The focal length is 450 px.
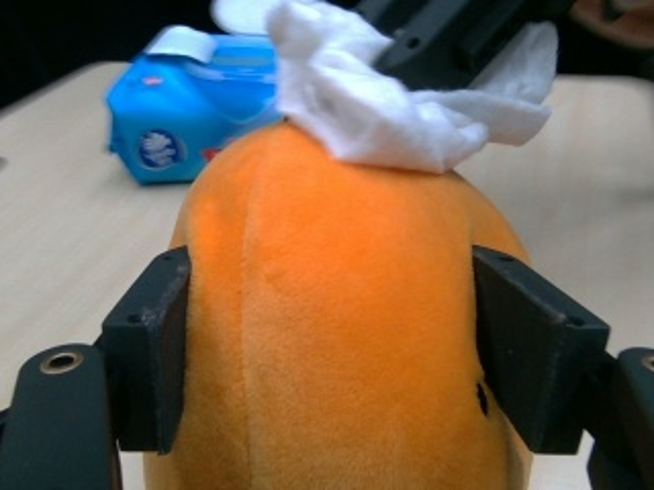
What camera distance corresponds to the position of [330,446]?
0.213ft

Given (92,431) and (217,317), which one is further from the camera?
(217,317)

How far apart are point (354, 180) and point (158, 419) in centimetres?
6.2

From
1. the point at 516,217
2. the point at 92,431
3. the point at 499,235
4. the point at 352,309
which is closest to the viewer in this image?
the point at 92,431

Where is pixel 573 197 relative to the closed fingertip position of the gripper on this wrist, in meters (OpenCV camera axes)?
(0.143, -0.036, 0.156)

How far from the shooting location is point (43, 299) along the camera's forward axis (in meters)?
0.24

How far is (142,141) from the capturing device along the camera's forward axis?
29.0cm

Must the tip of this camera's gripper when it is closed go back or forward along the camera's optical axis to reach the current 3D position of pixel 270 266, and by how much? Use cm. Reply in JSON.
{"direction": "back", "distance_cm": 4.1}

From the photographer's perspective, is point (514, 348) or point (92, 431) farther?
point (514, 348)

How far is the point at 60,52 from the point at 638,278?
1.48 metres

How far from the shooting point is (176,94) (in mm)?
280

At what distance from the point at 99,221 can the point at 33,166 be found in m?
0.13

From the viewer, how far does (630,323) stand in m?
0.20

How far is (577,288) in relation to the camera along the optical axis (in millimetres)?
218

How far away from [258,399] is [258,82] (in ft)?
0.83

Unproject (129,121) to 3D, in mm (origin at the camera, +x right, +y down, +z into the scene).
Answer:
(-130, -82, 283)

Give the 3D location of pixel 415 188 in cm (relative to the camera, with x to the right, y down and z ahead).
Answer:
(2.1, -1.3, 10.6)

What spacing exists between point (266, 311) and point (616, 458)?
0.05m

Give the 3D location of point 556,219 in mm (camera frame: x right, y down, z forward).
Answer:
(127, -14, 256)

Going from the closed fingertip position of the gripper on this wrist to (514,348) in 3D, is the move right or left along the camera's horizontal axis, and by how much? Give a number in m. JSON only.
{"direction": "right", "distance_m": 0.032}

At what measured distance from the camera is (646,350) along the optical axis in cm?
7.0

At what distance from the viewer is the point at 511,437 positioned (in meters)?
0.08

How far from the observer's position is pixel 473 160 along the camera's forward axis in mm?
307

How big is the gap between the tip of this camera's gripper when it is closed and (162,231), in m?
0.20

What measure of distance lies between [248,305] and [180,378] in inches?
0.72

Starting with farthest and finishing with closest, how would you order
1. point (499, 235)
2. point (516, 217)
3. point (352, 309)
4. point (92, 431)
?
1. point (516, 217)
2. point (499, 235)
3. point (352, 309)
4. point (92, 431)

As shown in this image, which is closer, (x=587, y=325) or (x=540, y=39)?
(x=587, y=325)
